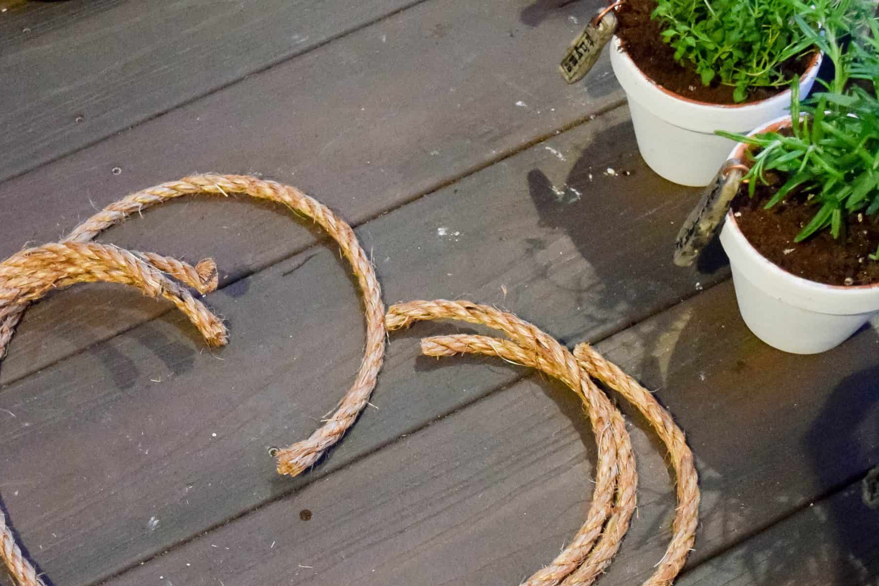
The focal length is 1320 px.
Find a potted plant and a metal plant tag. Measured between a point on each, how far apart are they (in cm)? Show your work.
Potted plant: at (854, 188), depth ≈ 66.9 cm
Metal plant tag: at (708, 214), depth ≈ 68.8 cm
Gap across the image ≈ 7.2 cm
Depth gap = 68.8 - 66.9 = 1.9 cm
Straight-line distance = √(gap across the image² + depth gap²) = √(7.2² + 1.9²) = 7.4 cm
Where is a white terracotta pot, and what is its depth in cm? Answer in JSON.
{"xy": [804, 297], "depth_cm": 70.2}
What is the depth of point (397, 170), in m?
0.839
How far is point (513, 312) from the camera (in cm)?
79.3
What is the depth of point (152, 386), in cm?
78.0
